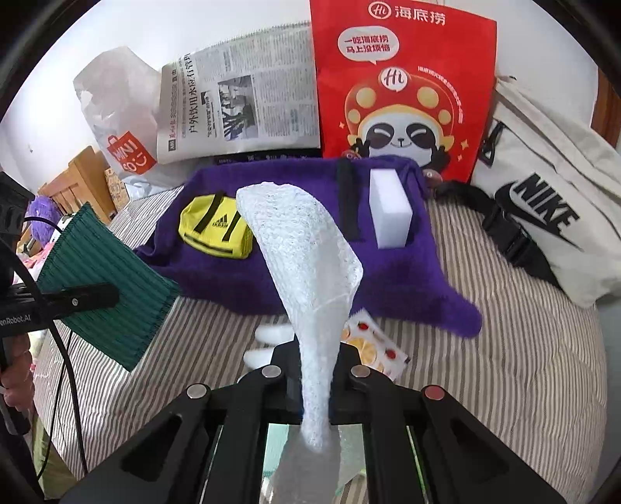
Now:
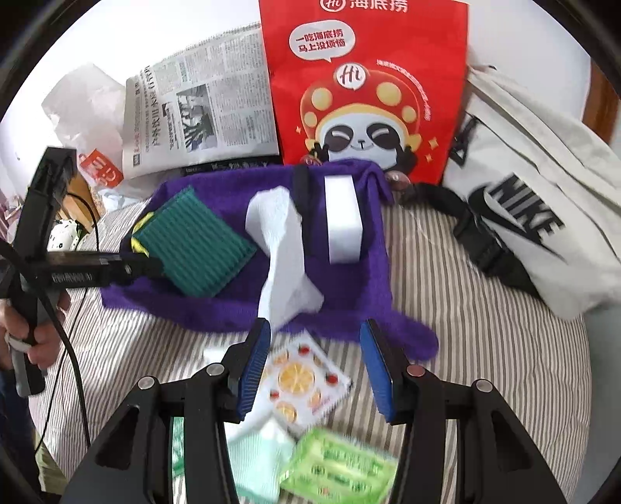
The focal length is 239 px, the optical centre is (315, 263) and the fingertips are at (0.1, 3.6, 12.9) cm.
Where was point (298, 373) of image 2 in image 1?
[361, 347]
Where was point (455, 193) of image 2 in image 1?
[483, 190]
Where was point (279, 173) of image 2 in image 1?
[322, 165]
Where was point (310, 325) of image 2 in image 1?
[367, 303]
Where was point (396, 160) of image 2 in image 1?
[430, 158]
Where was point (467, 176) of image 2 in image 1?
[494, 174]
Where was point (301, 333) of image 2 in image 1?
[359, 311]
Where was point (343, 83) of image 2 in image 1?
[387, 85]
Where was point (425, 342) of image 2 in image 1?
[472, 316]
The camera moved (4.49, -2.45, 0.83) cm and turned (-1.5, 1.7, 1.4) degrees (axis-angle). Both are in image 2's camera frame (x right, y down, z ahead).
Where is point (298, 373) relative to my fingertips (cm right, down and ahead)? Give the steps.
Match in image 1: (361, 347)
Lens distortion: small
Without the rotation = (361, 347) rotated by (1.5, -1.7, -1.4) degrees = (355, 339)
Parallax in x = 355 - 298 = 57 px
Pixels from centre = 355 - 315 = 40 px
Depth = (focal length × move right - pixels from centre × move ahead) / parallax = (239 × 4.49 - 40 × 0.83) / 57 = (1073.11 - 33.2) / 57 = 1039.91 / 57 = 18.2 cm
Right of the camera ≈ -1.4 cm
Down from the camera ≈ 9.1 cm
From the fingertips = (right, down, depth) - fingertips = (-1.4, 9.1, 18.2) - (0.1, 3.6, 12.9) = (-1.5, 5.5, 5.3) cm
Is that point where the fingertips would close? no
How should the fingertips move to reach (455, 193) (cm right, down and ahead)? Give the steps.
Match in image 1: (483, 190)
Lens distortion: too large to triangulate
Depth ≈ 25.7 cm
Right of the camera ≈ 17.8 cm
Down from the camera ≈ -9.0 cm
From the fingertips = (right, down, depth) - fingertips = (17.8, -9.0, 25.7) - (0.1, 3.6, 12.9) = (17.7, -12.6, 12.8) cm
Is that point where the fingertips would close? no
